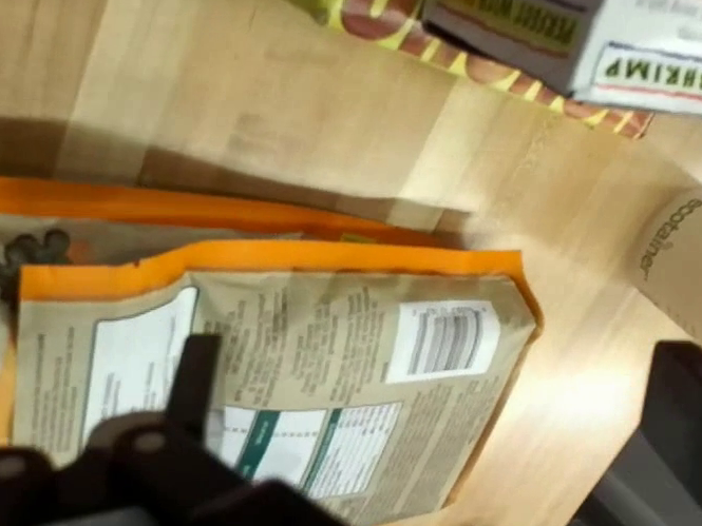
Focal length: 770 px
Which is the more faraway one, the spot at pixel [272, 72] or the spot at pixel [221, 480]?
spot at pixel [272, 72]
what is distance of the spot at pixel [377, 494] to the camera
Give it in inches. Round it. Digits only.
13
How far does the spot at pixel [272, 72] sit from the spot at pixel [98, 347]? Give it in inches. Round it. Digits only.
4
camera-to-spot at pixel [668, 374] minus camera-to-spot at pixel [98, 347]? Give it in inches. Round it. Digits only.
-2
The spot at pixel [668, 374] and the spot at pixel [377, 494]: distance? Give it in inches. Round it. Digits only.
7
